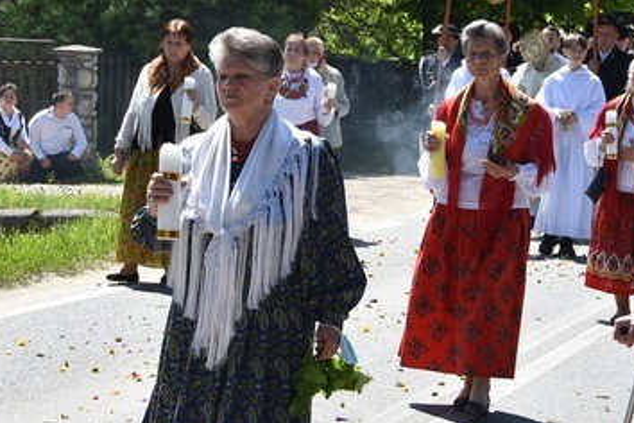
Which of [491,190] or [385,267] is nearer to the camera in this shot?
[491,190]

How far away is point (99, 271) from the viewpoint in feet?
46.4

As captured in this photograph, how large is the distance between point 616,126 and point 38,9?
669 inches

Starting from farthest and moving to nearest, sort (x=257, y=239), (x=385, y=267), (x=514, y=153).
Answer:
(x=385, y=267)
(x=514, y=153)
(x=257, y=239)

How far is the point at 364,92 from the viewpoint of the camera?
32276 mm

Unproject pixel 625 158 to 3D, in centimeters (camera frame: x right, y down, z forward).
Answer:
(207, -35, 1196)

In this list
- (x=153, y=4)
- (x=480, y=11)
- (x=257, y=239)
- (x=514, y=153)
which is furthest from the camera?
(x=480, y=11)

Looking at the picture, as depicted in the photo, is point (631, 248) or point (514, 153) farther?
point (631, 248)

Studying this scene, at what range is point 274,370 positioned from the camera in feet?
19.8

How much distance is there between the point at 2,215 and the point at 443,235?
7.37 meters

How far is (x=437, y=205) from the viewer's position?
953 centimetres

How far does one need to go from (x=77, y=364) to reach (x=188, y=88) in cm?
251

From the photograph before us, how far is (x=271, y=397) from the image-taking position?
6038 millimetres

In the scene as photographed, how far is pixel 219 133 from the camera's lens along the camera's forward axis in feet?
20.4

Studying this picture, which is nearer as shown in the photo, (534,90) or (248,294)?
(248,294)

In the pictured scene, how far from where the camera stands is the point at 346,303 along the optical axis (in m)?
6.09

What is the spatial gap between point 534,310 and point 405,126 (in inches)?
740

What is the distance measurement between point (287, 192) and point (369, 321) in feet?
19.8

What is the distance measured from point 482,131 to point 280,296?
3455mm

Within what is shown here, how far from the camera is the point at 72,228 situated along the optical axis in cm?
1586

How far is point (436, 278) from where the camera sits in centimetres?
943

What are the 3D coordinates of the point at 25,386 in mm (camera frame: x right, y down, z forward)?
(-1517, 912, 9469)

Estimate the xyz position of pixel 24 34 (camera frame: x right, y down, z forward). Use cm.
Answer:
(-441, -266, 2742)
